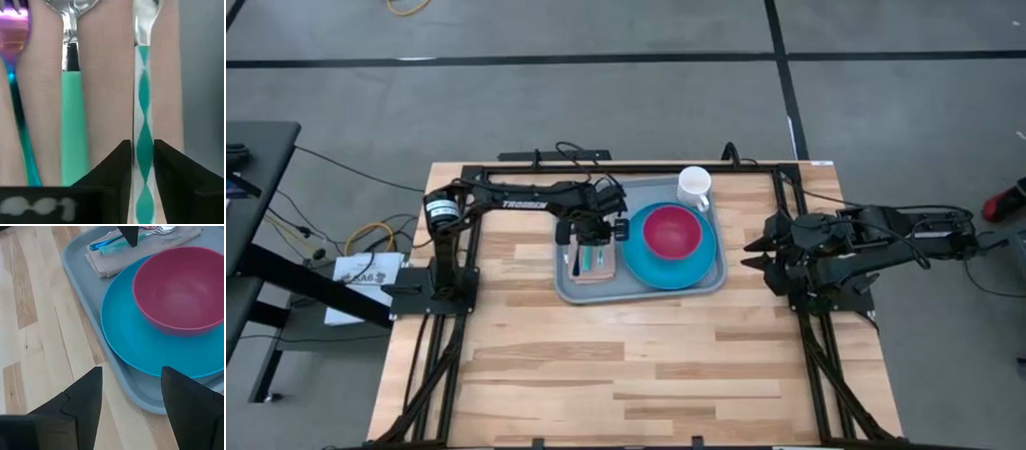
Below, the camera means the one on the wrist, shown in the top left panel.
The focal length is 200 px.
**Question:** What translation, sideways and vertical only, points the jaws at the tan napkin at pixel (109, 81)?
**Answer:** Left: 2.0 centimetres; up: 3.2 centimetres.

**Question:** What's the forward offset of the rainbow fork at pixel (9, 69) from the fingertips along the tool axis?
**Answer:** Approximately 1.7 centimetres.

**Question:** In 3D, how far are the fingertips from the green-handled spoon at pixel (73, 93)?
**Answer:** Approximately 5.3 centimetres.

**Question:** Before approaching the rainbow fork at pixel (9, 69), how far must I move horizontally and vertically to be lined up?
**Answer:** Left: 7.5 centimetres; up: 4.1 centimetres.

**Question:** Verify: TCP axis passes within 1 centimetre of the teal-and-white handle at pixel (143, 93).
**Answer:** No.

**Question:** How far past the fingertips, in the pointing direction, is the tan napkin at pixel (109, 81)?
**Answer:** Approximately 2.5 centimetres.

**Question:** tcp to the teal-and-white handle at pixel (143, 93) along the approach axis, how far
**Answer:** Approximately 2.9 centimetres.

